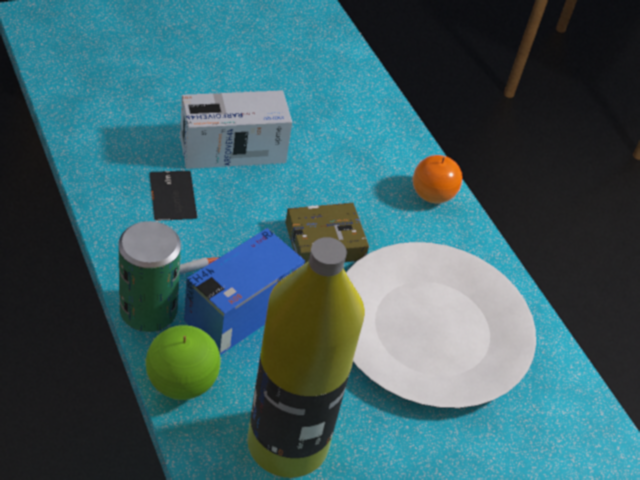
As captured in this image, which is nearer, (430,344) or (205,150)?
(430,344)

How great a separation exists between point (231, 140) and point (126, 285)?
0.293 metres

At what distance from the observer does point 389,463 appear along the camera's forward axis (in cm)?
109.8

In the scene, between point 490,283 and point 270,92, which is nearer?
point 490,283

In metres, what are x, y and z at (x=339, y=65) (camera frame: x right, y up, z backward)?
(0.029, 0.260, -1.535)

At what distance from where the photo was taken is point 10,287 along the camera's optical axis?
7.072 feet

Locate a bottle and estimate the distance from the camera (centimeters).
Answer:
(305,363), 91.8 centimeters

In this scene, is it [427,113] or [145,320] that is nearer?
[145,320]

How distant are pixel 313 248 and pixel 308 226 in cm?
40.3

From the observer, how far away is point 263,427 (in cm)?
102.4

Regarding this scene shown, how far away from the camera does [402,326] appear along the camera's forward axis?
3.998 ft

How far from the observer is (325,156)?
4.595 ft

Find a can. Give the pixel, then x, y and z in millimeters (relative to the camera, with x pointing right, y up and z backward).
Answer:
(149,276), at (-180, -39, -1091)

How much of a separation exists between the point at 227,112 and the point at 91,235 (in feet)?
0.770

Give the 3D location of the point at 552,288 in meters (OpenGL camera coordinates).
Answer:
(0.532, -0.111, -2.357)

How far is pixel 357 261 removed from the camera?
1.257 meters

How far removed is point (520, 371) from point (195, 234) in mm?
426

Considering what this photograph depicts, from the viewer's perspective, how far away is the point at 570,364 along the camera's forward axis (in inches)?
48.01

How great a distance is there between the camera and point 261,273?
3.761ft
